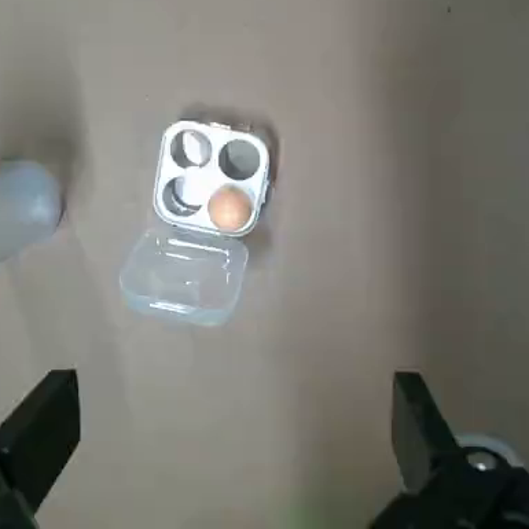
<question>Any idea how wide the brown egg @ (230, 206) is? I need it in centimeters. Reply in plain English.</question>
<answer>Maybe 4.1 cm.</answer>
<question>Any idea how wide the egg carton @ (202, 157) is? I need it in centimeters. Reply in plain English.</question>
<answer>Maybe 10.9 cm.</answer>
